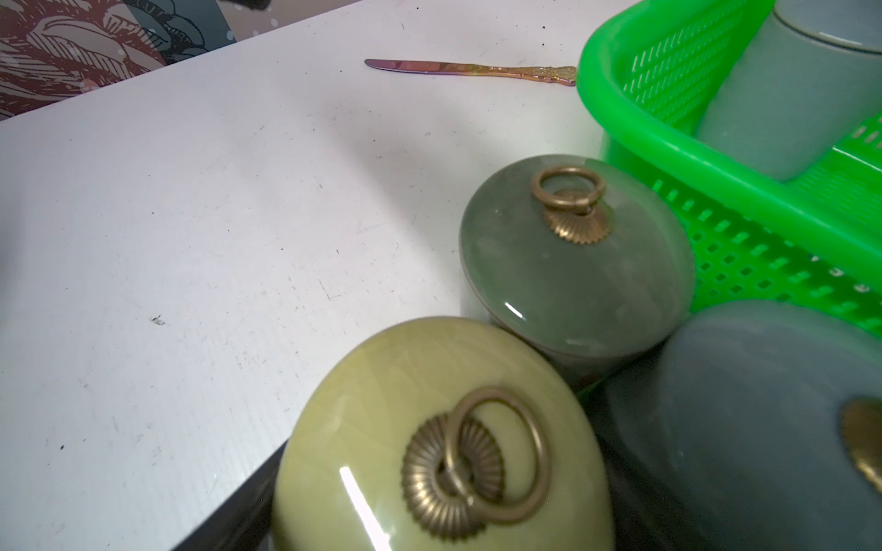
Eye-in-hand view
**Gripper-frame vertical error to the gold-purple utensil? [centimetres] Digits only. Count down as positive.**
-11.4

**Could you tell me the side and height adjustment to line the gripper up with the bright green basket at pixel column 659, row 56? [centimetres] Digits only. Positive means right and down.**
[+12.4, -11.3]

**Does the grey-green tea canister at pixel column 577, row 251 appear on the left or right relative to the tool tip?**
right

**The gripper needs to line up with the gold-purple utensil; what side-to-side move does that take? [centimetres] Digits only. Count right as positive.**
+11.5

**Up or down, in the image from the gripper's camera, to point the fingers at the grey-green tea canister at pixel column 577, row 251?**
up

